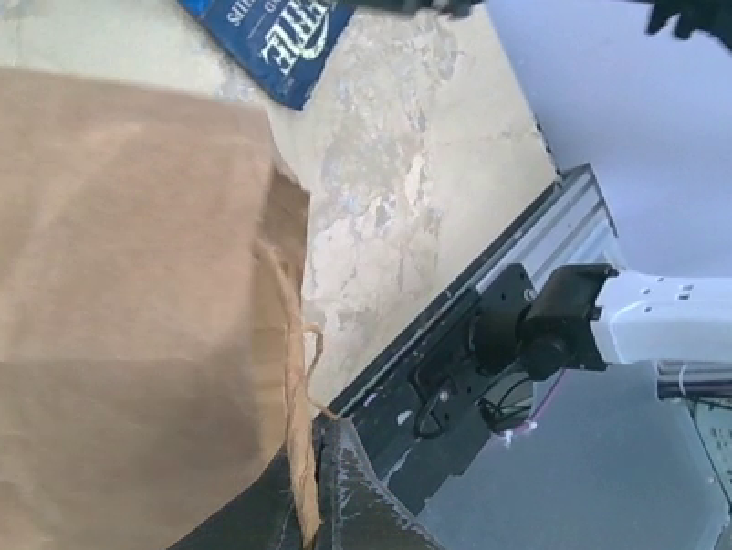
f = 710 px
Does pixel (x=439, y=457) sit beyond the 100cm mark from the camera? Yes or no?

no

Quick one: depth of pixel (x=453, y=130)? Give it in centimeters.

72.1cm

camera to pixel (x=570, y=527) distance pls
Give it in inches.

29.4in

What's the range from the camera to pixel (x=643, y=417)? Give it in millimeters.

875mm

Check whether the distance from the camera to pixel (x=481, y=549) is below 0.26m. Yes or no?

no

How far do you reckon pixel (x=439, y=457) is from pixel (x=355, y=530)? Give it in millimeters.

569mm

